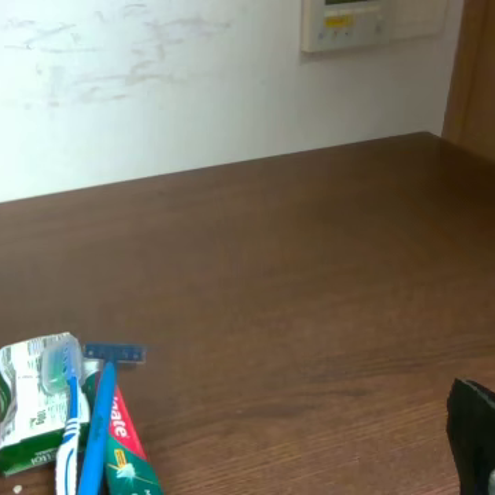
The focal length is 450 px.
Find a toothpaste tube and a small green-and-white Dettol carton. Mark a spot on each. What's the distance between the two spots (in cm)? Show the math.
Toothpaste tube: at (123, 473), depth ≈ 24.3 cm
Small green-and-white Dettol carton: at (35, 410), depth ≈ 26.7 cm
Offset across the image ≈ 6.3 cm
Depth offset = 26.7 - 24.3 = 2.4 cm
Total distance = sqrt(offset across the image^2 + depth offset^2) = sqrt(6.3^2 + 2.4^2) = 6.7 cm
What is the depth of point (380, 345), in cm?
33.4
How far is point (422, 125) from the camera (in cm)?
71.3
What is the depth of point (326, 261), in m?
0.430
